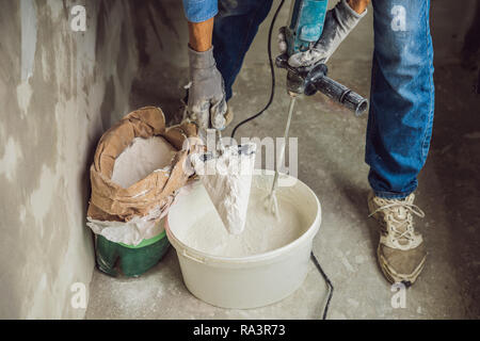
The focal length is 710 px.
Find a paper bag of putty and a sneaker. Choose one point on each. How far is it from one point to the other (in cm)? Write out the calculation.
Paper bag of putty: pixel (144, 193), depth ~ 151.1 cm
Sneaker: pixel (398, 239), depth ~ 166.6 cm
Offset in the image plane ~ 58.4 cm
Depth offset = 166.6 - 151.1 = 15.5 cm
Total distance = sqrt(offset in the image plane**2 + depth offset**2) = sqrt(58.4**2 + 15.5**2) = 60.4 cm
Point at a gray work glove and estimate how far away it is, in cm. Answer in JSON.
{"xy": [206, 92], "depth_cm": 160.7}
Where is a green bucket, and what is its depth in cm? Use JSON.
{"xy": [130, 255], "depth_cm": 161.0}
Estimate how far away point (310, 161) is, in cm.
193.8
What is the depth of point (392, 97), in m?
1.547
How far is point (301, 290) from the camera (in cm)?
162.5
